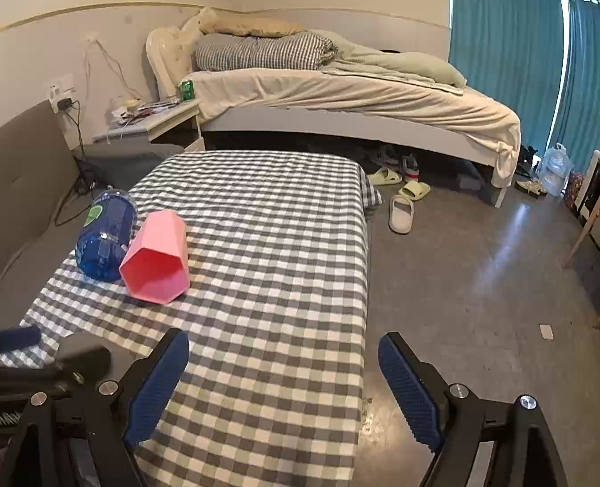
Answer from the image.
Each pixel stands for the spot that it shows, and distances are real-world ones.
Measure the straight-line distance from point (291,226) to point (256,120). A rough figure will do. Estimated: 125 centimetres.
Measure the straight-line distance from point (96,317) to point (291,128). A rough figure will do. Estimated: 136 centimetres.
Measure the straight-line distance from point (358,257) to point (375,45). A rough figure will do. Estimated: 276 centimetres.
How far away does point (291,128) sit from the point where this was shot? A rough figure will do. I'd say 138 centimetres.
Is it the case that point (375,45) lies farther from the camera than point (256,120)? yes
